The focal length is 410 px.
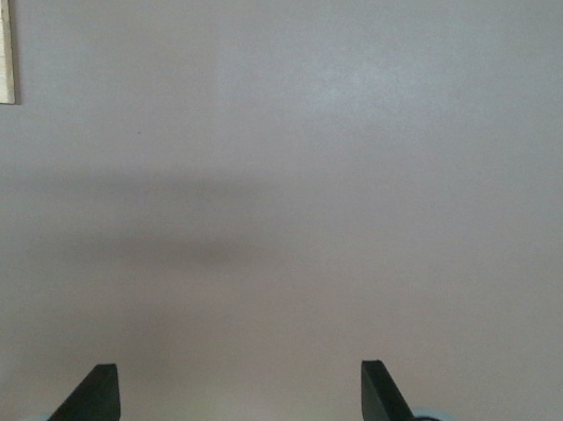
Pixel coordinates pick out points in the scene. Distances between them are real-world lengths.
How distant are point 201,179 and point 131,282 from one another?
203 mm

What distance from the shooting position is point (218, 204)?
62.0cm

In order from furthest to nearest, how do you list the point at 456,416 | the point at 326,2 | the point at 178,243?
the point at 456,416
the point at 178,243
the point at 326,2

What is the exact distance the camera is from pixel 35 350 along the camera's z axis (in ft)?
2.19

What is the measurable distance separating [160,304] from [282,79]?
395 mm

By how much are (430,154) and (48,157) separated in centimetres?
56.6

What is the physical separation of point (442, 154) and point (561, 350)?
1.247ft

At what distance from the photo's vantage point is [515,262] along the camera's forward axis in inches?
25.03

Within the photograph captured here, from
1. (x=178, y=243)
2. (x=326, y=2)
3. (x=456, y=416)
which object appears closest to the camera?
(x=326, y=2)

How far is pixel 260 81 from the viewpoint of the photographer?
584 millimetres

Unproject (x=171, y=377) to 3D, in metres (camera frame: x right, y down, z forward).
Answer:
(-0.184, 0.281, 0.677)

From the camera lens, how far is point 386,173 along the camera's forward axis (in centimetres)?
61.0

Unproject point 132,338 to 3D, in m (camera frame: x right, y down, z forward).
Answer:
(-0.245, 0.211, 0.663)

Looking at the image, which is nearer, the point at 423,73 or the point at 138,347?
the point at 423,73

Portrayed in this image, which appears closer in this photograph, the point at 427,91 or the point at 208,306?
the point at 427,91

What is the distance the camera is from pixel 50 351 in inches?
26.32

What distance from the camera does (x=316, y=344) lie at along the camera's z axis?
665 millimetres

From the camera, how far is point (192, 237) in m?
0.63

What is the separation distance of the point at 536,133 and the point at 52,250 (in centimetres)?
74.7

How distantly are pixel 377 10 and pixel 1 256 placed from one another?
2.214ft

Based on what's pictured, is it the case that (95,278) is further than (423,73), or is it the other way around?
(95,278)

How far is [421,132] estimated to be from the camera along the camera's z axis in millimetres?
597

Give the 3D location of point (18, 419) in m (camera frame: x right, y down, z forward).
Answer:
(-0.461, 0.367, 0.695)
